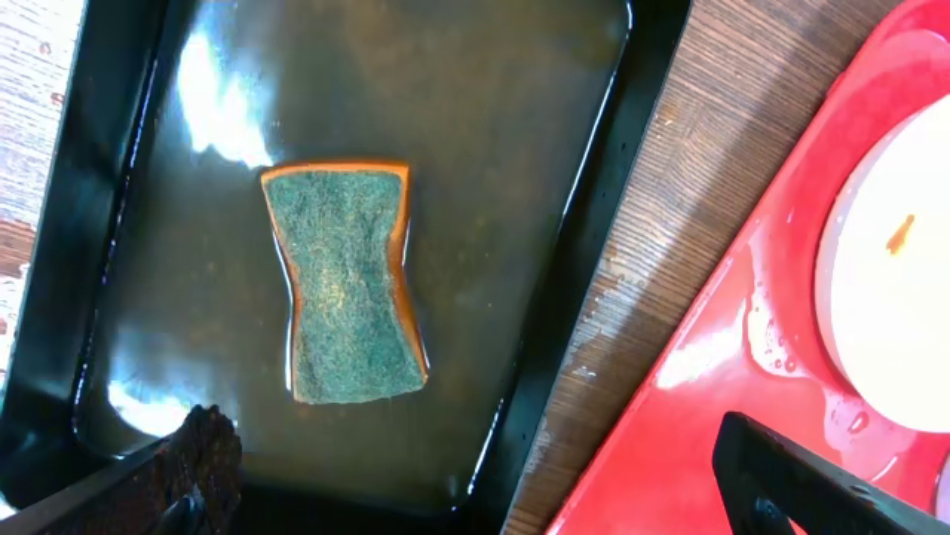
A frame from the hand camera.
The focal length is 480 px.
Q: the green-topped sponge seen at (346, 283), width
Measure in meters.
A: approx. 0.044 m
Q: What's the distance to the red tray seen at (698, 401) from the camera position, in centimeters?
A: approx. 25.2 cm
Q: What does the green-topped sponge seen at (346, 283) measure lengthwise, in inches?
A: approx. 3.7 in
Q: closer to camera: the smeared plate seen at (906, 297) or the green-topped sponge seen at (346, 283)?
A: the green-topped sponge
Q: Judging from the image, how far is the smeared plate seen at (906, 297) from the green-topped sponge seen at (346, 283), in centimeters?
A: approx. 29.5 cm
